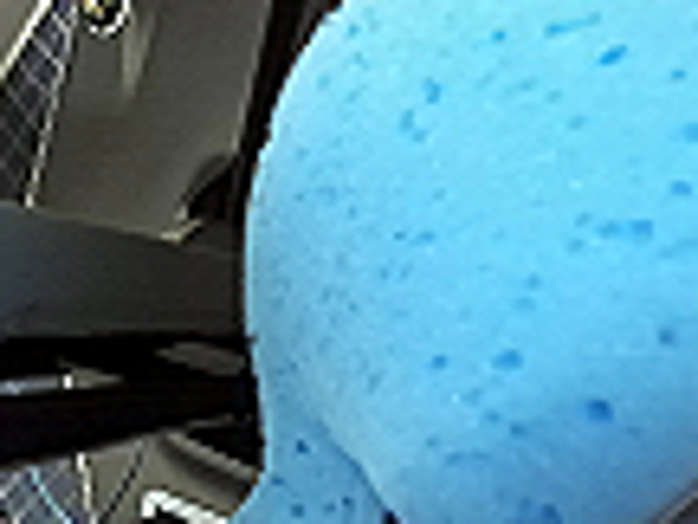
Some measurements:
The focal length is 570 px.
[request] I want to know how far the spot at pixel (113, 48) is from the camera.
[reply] 53.0 cm.
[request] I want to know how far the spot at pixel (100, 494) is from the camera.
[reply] 47.9 cm.
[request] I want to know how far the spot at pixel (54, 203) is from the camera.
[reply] 54.1 cm.
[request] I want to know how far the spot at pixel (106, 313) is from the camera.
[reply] 16.7 cm.
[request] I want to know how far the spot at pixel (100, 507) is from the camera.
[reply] 47.7 cm.
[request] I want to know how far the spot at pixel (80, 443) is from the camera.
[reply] 18.0 cm.
